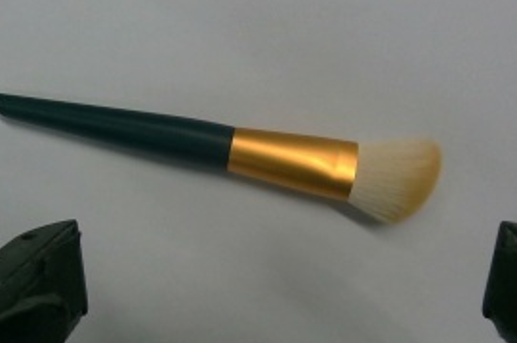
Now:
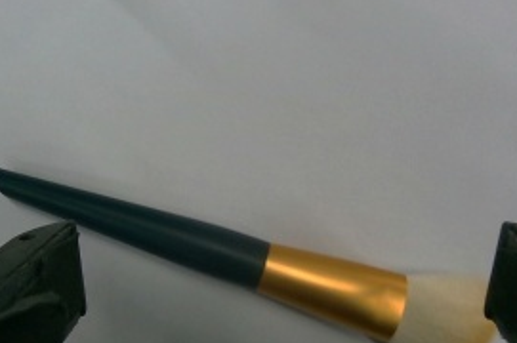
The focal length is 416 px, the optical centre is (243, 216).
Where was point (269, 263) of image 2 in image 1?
[235, 143]
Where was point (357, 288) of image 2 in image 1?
[314, 156]
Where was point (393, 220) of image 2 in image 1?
[344, 111]
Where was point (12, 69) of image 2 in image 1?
[2, 16]
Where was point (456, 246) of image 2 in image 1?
[402, 128]
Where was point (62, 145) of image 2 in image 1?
[49, 74]
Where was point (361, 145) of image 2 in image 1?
[309, 52]
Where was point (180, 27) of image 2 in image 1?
out of view
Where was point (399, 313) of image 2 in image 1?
[352, 173]
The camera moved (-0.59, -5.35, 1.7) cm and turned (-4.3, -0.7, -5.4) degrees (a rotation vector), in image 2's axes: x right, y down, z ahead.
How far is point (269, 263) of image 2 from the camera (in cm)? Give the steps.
In image 1: (235, 143)
Lens distortion: small
With the camera's turn undone = (235, 143) rotated by (4.3, 0.7, 5.4) degrees = (248, 110)
Parallax in y = 110 − 263 = -153 px
Pixels from centre = 110 − 216 = -106 px
Depth = (focal length × move down − pixels from centre × move ahead) ÷ parallax = (416 × (-5.35) − (-106) × 1.7) ÷ (-153) = (-2225.6 − (-180.2)) ÷ (-153) = -2045.4 ÷ (-153) = 13.4 cm
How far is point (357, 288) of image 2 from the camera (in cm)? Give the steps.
In image 1: (314, 156)
Lens distortion: small
With the camera's turn undone = (314, 156) rotated by (4.3, 0.7, 5.4) degrees = (327, 131)
Parallax in y = 131 − 288 = -157 px
Pixels from centre = 131 − 216 = -85 px
Depth = (focal length × move down − pixels from centre × move ahead) ÷ parallax = (416 × (-5.35) − (-85) × 1.7) ÷ (-157) = (-2225.6 − (-144.5)) ÷ (-157) = -2081.1 ÷ (-157) = 13.3 cm
